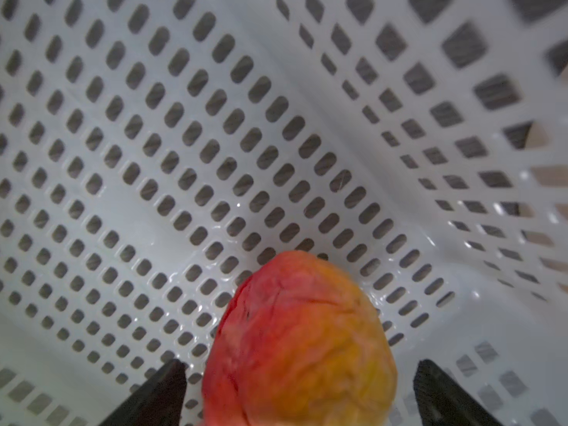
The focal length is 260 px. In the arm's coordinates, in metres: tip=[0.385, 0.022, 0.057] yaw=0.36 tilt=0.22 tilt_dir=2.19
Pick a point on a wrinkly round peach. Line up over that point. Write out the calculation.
Wrinkly round peach: at (295, 324)
Going straight down, the gripper lands at: (309, 372)
Error right in the image ~ -0.003 m
Error up in the image ~ 0.026 m
Image right, in the arm's axes = (cos(yaw), sin(yaw)) = (cos(0.36), sin(0.36)) = (0.936, 0.352)
Image up, in the arm's axes = (-sin(yaw), cos(yaw)) = (-0.352, 0.936)
Move = error right * image right + error up * image up = -0.003 * (0.936, 0.352) + 0.026 * (-0.352, 0.936) = (-0.012, 0.023) m
New position = tip + move = (0.385, 0.022) + (-0.012, 0.023) = (0.373, 0.045) m
Distance to move = sqrt((-0.012)**2 + 0.023**2) = 0.026 m
Lined up already (within 0.02 m)? 0.026 >= 0.02, so no
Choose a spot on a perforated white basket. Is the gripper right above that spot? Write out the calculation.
Perforated white basket: at (151, 150)
Going straight down, the gripper lands at: (309, 372)
Error right in the image ~ -0.069 m
Error up in the image ~ 0.073 m
Image right, in the arm's axes = (cos(yaw), sin(yaw)) = (cos(0.36), sin(0.36)) = (0.936, 0.352)
Image up, in the arm's axes = (-sin(yaw), cos(yaw)) = (-0.352, 0.936)
Move = error right * image right + error up * image up = -0.069 * (0.936, 0.352) + 0.073 * (-0.352, 0.936) = (-0.090, 0.044) m
New position = tip + move = (0.385, 0.022) + (-0.090, 0.044) = (0.295, 0.066) m
Distance to move = sqrt((-0.090)**2 + 0.044**2) = 0.100 m
Lined up (within 0.02 m)? 0.100 >= 0.02, so no
